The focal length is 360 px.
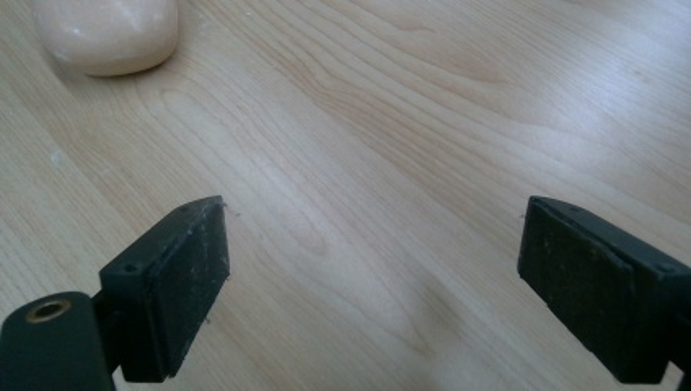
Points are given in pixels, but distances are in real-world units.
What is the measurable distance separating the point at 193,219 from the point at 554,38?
215 millimetres

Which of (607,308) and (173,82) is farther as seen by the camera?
(173,82)

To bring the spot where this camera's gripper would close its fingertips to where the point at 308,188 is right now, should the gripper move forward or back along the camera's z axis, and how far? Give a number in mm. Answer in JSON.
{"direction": "forward", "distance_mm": 29}

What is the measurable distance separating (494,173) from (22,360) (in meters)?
0.15

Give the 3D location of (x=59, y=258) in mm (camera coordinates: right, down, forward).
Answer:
(-99, 22, 121)

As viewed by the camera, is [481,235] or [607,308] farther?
[481,235]

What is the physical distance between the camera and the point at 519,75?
0.18m

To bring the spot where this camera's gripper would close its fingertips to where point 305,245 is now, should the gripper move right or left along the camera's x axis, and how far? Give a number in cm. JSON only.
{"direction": "left", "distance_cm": 2.3}

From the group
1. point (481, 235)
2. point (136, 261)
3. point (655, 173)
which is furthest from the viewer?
point (655, 173)

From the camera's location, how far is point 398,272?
129mm

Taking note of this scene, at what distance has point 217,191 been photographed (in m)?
0.14

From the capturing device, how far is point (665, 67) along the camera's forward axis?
0.639 feet

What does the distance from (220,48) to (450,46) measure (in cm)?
11.8

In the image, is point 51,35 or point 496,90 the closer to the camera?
point 51,35

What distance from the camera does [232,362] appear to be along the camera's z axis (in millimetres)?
111

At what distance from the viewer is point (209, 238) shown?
0.279 feet

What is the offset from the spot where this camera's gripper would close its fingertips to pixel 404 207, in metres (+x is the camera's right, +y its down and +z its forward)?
(0.015, -0.002, 0.029)

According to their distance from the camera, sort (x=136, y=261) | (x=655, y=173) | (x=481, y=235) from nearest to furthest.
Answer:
(x=136, y=261) → (x=481, y=235) → (x=655, y=173)

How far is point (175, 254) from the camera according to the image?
0.07 meters

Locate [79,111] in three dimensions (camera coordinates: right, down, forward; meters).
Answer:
(-0.113, -0.035, 0.149)

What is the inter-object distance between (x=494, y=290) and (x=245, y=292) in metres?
0.09

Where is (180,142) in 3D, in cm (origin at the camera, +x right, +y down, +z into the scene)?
(-6.8, -2.2, 14.6)

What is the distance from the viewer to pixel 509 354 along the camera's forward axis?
11.9 centimetres

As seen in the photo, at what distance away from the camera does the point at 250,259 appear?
127 millimetres

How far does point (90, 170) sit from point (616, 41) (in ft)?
0.90

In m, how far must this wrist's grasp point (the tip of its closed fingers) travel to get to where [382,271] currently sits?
0.03
